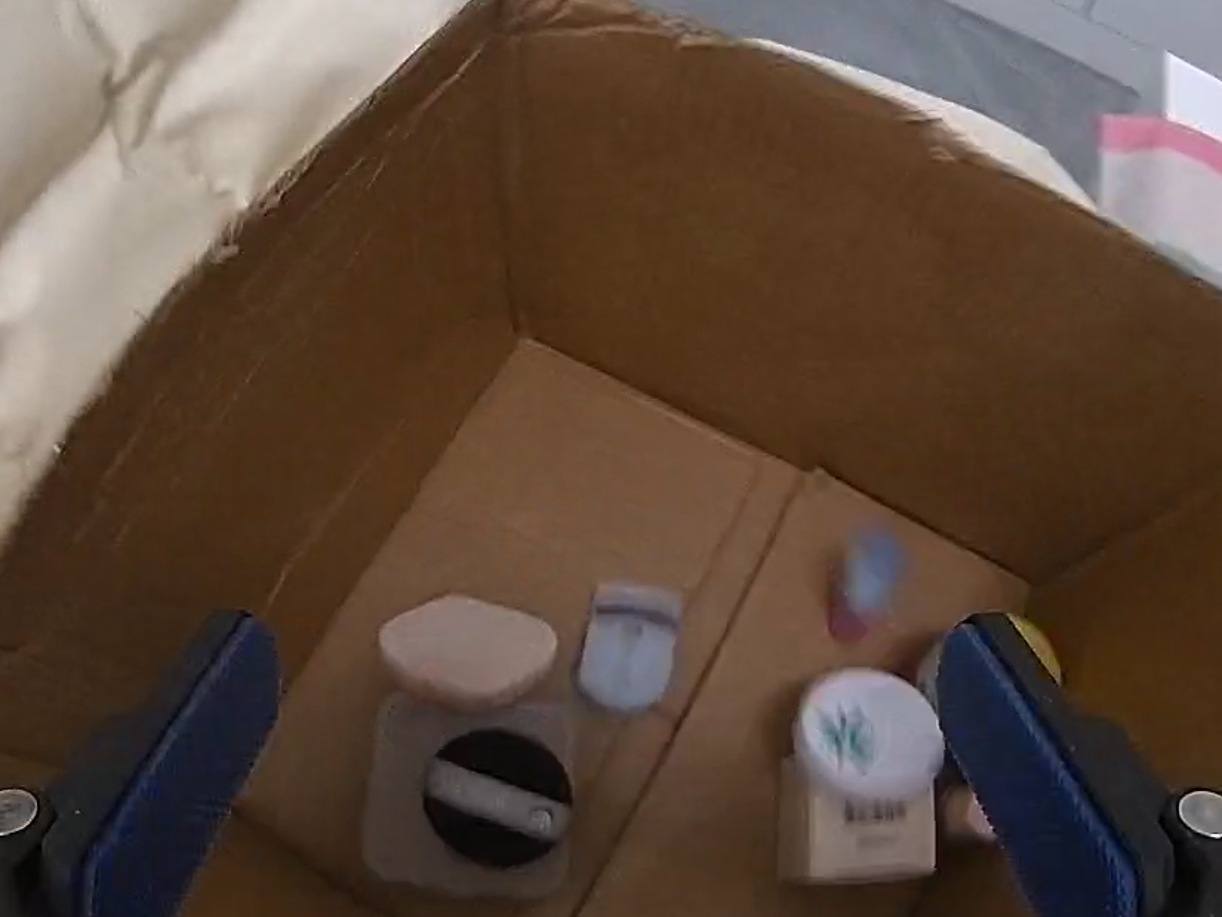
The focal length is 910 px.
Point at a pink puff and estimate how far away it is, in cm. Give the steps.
Location: (464, 655)
Opposite edges: (380, 633), (548, 675)
Size in pixels = sqrt((548 - 380)**2 + (675 - 633)**2) = 173 px
Real size ~ 6.7 cm
Distance from the camera = focal length * real size / size in pixels = 910 * 6.7 / 173 = 35.2 cm
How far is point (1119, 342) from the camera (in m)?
0.252
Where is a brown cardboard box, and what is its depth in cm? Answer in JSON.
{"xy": [760, 249], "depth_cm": 30.6}
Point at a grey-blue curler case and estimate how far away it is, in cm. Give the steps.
Location: (631, 645)
Opposite edges: (584, 640), (675, 660)
Size in pixels = sqrt((675 - 584)**2 + (660 - 640)**2) = 93 px
Real size ~ 3.9 cm
Distance from the camera = focal length * real size / size in pixels = 910 * 3.9 / 93 = 38.2 cm
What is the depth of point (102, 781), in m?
0.072
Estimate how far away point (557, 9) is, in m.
0.260
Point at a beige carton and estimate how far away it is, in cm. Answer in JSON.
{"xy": [855, 836], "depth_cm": 29.7}
